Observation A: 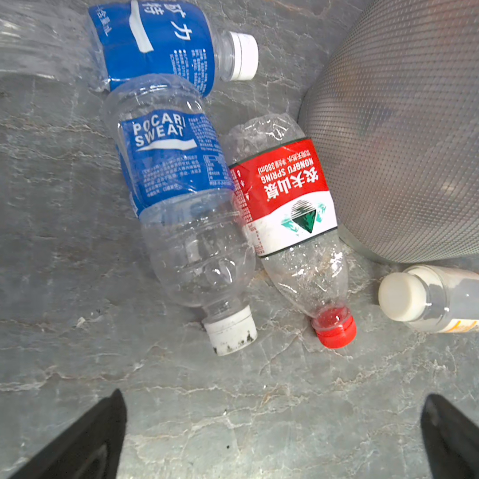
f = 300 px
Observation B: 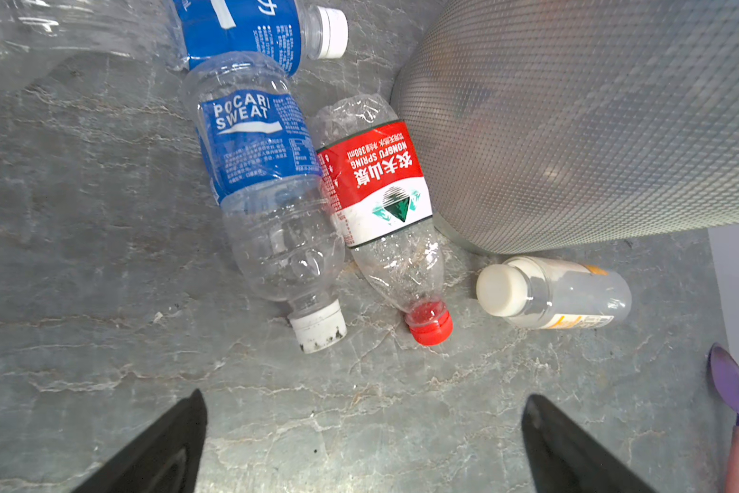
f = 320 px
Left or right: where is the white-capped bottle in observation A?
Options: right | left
right
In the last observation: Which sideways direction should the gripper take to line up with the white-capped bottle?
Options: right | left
right
